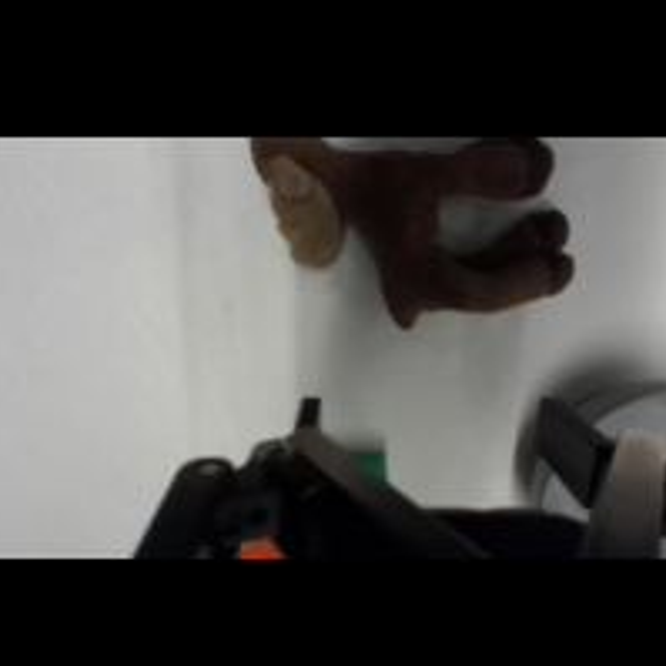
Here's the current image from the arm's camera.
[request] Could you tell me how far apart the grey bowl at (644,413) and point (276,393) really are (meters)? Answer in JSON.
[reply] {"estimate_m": 0.278}
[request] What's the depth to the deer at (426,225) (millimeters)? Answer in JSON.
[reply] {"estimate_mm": 244}
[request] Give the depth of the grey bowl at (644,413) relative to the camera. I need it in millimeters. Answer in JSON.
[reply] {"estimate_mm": 291}
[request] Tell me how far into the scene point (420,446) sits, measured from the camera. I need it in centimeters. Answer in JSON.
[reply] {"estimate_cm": 31.4}
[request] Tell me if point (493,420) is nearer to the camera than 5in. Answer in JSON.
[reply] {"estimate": false}
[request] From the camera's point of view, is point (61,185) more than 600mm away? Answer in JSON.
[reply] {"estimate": false}
